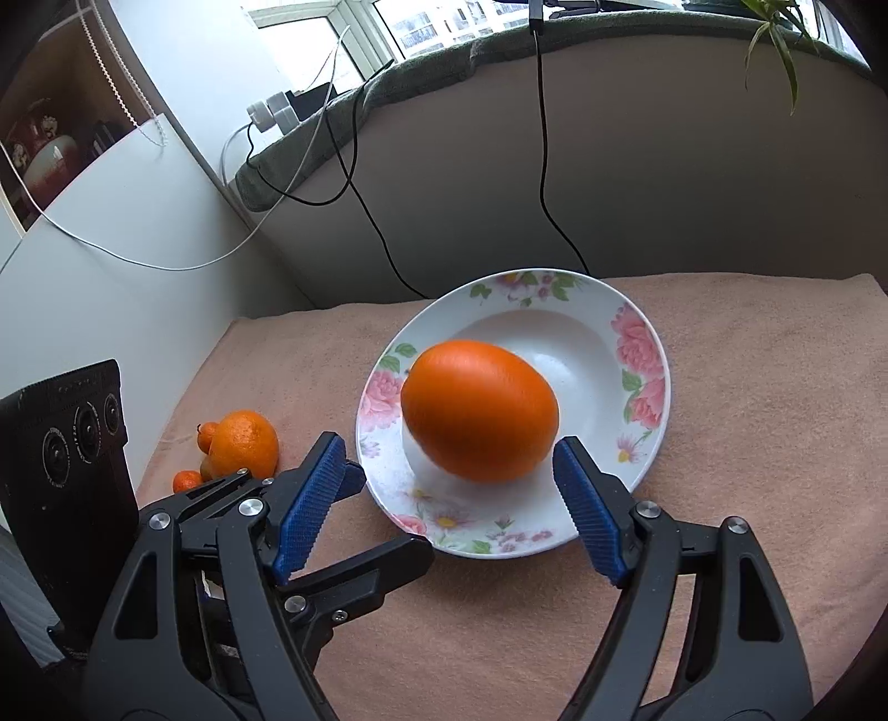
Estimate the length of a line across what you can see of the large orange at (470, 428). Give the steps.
True size ~ 6.0 cm
Edges: (447, 472), (511, 352)
Size in pixels = sqrt((511 - 447)**2 + (472 - 352)**2) = 136 px
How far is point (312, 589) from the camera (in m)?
0.074
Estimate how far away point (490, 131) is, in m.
0.283
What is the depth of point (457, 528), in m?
0.143
